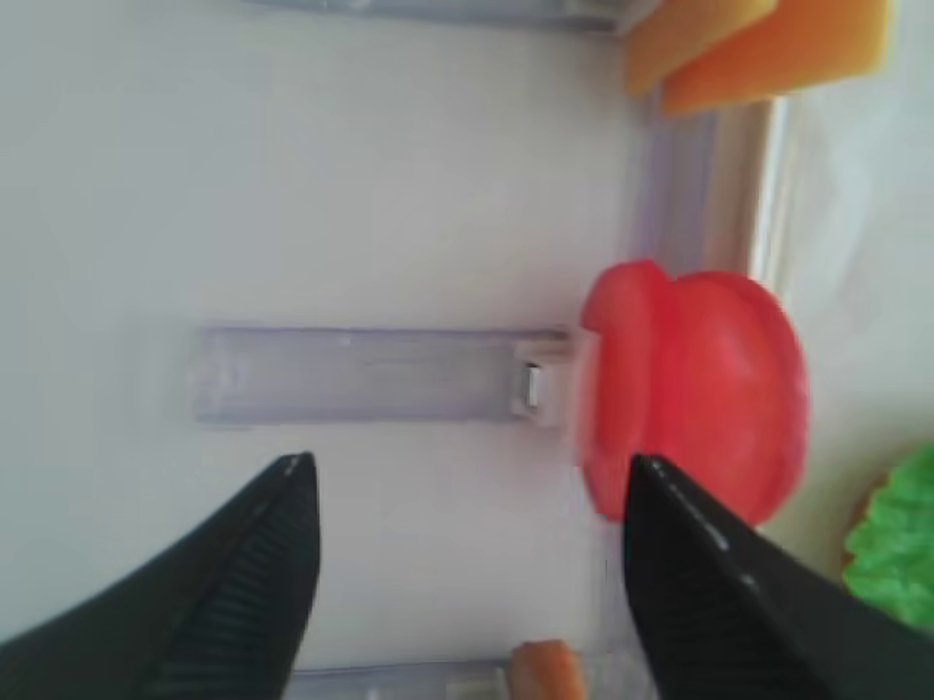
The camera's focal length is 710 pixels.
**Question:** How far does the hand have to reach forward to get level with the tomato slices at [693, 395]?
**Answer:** Roughly 0.08 m ahead of the tips.

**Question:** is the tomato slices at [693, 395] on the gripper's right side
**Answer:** yep

